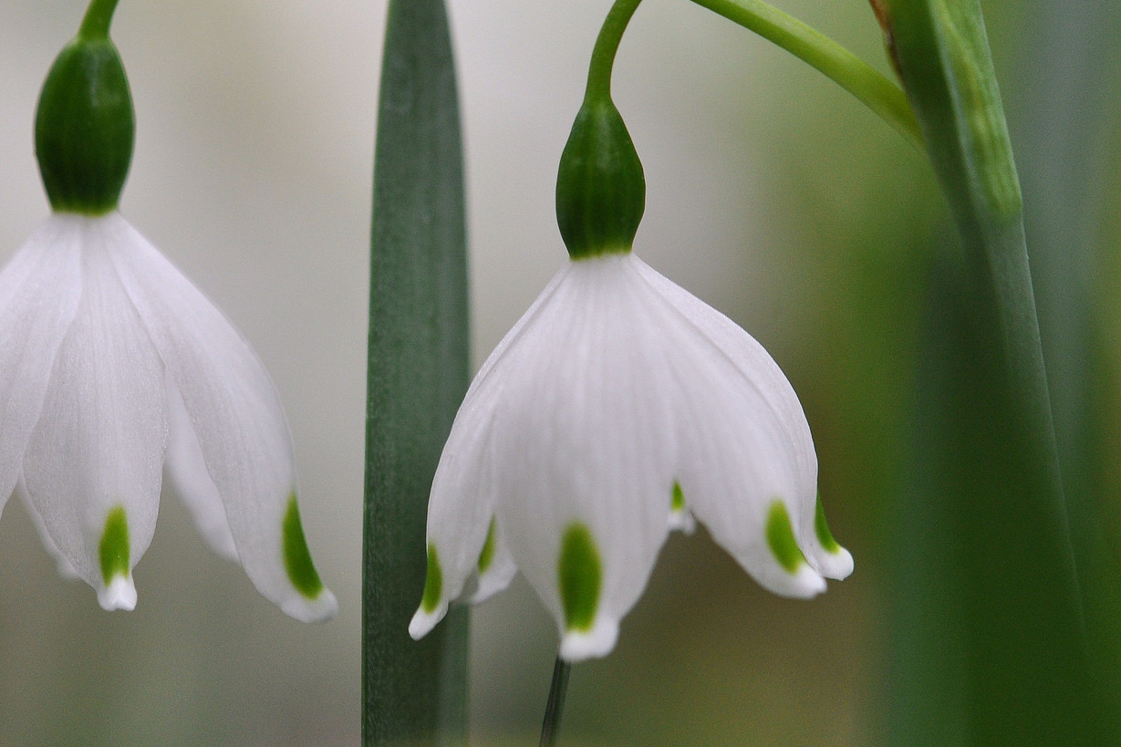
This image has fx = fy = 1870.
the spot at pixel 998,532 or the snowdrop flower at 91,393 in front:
the spot at pixel 998,532
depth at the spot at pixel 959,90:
3 inches
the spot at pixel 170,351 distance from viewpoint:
3 inches
